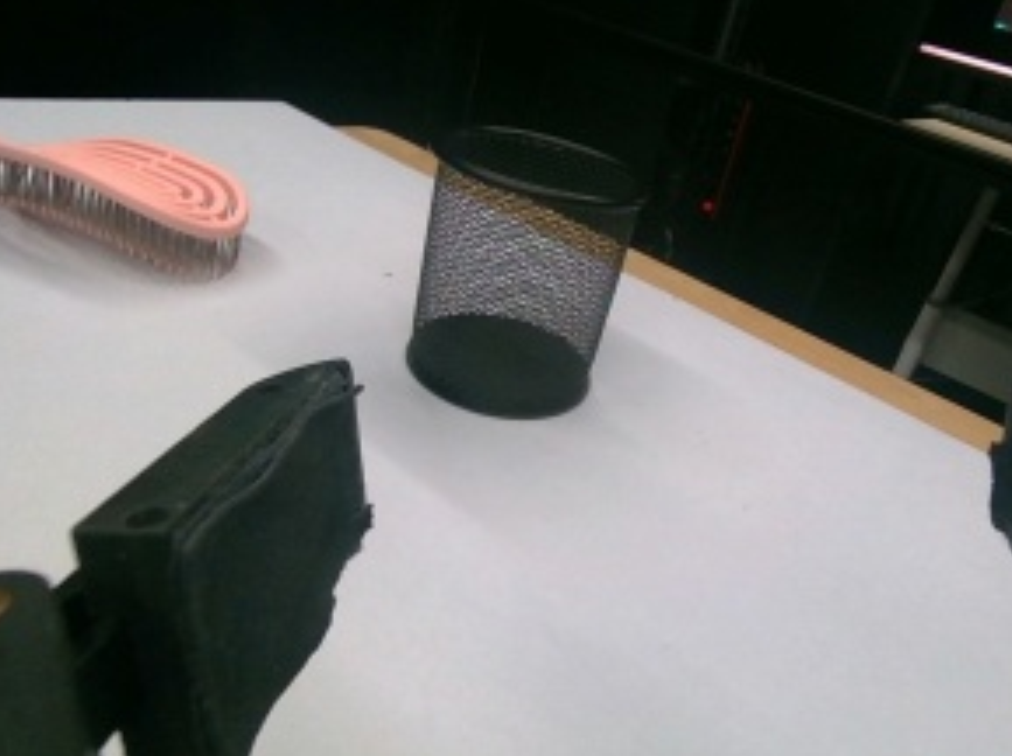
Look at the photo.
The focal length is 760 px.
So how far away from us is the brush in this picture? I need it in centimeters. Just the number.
32.6
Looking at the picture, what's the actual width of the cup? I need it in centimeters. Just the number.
7.7
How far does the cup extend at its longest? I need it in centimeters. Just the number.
12.6
